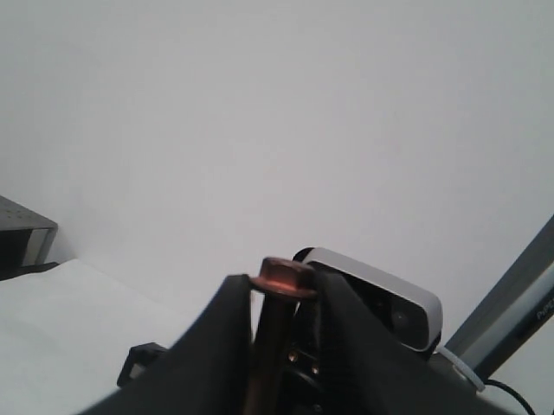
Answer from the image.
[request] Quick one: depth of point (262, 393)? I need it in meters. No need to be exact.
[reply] ~0.11 m.
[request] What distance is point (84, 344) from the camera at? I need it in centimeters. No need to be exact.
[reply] ~56 cm.
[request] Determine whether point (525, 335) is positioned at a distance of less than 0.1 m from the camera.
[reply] No.
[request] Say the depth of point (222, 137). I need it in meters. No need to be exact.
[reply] ~0.77 m.
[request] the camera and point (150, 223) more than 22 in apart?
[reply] Yes.
